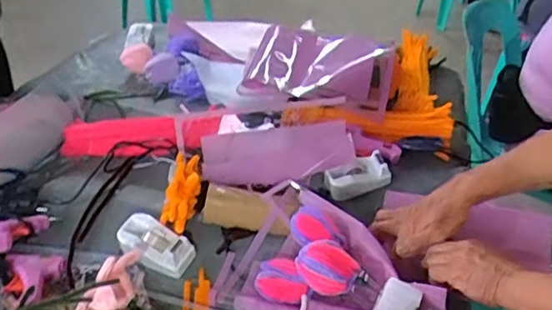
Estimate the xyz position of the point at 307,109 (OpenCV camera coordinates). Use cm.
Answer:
(4.9, -7.2, 92.9)

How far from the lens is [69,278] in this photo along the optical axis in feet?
2.508

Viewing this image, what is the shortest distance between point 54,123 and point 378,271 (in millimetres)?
586

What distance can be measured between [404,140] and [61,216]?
55.9cm

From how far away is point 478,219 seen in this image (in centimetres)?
81.3

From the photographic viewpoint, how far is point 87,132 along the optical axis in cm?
97.7

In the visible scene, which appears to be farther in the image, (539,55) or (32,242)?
(539,55)

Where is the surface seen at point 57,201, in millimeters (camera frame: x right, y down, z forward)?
(-328, 69, 881)

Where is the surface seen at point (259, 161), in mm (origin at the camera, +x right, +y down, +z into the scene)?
(-25, 10, 908)

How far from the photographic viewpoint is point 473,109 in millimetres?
1671

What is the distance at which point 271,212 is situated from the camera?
2.652 ft

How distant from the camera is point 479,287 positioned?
0.693m

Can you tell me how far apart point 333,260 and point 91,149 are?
476 millimetres

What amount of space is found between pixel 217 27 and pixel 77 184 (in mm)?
637

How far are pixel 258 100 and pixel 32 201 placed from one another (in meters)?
0.398

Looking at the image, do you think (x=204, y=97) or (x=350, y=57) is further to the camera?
(x=350, y=57)

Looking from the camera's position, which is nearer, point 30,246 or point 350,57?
point 30,246

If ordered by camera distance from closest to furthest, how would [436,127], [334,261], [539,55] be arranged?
[334,261] < [436,127] < [539,55]

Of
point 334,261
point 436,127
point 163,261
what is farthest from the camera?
point 436,127

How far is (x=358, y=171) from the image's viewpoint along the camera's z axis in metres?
0.906

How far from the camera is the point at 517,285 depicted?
655 mm

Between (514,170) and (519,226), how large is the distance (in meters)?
0.101

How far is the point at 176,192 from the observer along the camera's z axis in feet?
2.607
